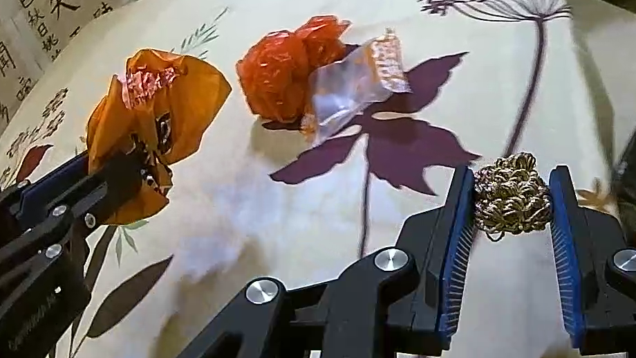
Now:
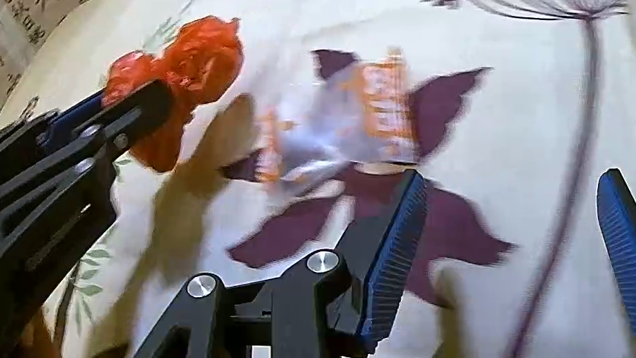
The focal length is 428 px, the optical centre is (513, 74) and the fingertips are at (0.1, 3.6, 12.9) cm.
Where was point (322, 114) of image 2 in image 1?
[341, 73]
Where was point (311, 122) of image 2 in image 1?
[334, 84]
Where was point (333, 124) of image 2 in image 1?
[350, 80]
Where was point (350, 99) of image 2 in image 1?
[361, 61]
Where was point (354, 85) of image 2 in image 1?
[364, 53]
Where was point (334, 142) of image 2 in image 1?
[351, 95]
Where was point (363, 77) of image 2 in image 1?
[370, 48]
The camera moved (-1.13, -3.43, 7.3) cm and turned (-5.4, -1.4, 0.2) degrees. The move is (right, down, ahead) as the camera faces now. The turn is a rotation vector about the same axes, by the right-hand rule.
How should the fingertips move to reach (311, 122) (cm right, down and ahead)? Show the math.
Same point in image 1: (334, 84)
Lens distortion: large, but it has little effect on this depth
With the camera's turn undone = (334, 84) rotated by (5.4, 1.4, -0.2) degrees = (346, 44)
Disparity in y = 44 − 122 = -78 px
Pixels from centre = 44 − 74 = -30 px
Depth = (focal length × move down − pixels from centre × move ahead) ÷ disparity = (428 × (-3.43) − (-30) × 7.3) ÷ (-78) = (-1468.04 − (-219)) ÷ (-78) = -1249.04 ÷ (-78) = 16.0 cm
Right of the camera ≈ -8.2 cm
Down from the camera ≈ 1.9 cm
Offset = (right, down, depth) − fingertips = (-8.2, 1.9, 16.0) − (0.1, 3.6, 12.9) = (-8.3, -1.7, 3.1) cm
Would the fingertips close on that exact spot? no
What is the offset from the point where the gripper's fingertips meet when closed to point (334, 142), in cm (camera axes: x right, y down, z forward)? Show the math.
Same point in image 1: (351, 95)
Lens distortion: large, but it has little effect on this depth
With the camera's turn undone = (351, 95) rotated by (5.4, 1.4, -0.2) degrees = (363, 55)
Disparity in y = 55 − 142 = -87 px
Pixels from centre = 55 − 74 = -19 px
Depth = (focal length × move down − pixels from centre × move ahead) ÷ disparity = (428 × (-3.43) − (-19) × 7.3) ÷ (-87) = (-1468.04 − (-138.7)) ÷ (-87) = -1329.34 ÷ (-87) = 15.3 cm
Right of the camera ≈ -6.9 cm
Down from the camera ≈ 2.6 cm
Offset = (right, down, depth) − fingertips = (-6.9, 2.6, 15.3) − (0.1, 3.6, 12.9) = (-7.0, -1.0, 2.4) cm
Would the fingertips close on that exact spot? no
